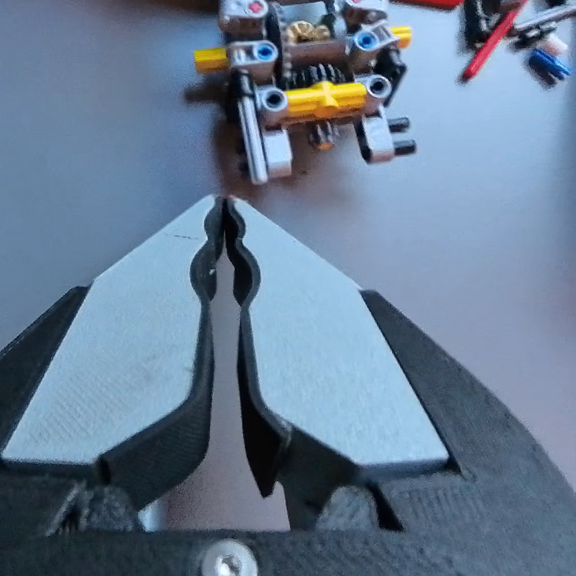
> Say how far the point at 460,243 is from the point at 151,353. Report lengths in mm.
Approximately 136 mm
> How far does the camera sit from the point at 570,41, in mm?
Approximately 205 mm
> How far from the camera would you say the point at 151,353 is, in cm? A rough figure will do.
Approximately 8 cm
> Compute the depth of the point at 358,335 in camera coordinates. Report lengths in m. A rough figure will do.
Approximately 0.09 m
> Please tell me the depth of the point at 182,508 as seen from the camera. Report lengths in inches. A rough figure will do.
Approximately 6 in
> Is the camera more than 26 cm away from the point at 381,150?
No
